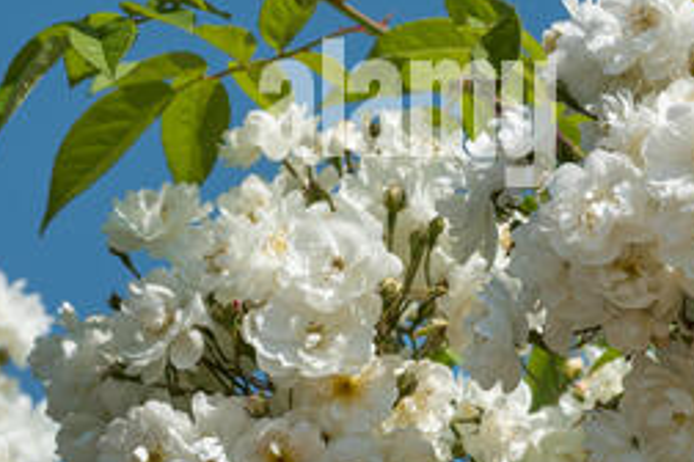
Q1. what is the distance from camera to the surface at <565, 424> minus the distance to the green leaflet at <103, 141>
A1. My estimate is 16.6 cm.

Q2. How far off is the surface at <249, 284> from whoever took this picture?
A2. 52.6 cm.

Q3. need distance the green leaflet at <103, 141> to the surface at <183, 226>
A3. Best guess: 3.8 cm.

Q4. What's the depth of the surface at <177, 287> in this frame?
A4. Depth: 54.5 cm.

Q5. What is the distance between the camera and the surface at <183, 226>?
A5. It's roughly 57.8 cm from the lens.

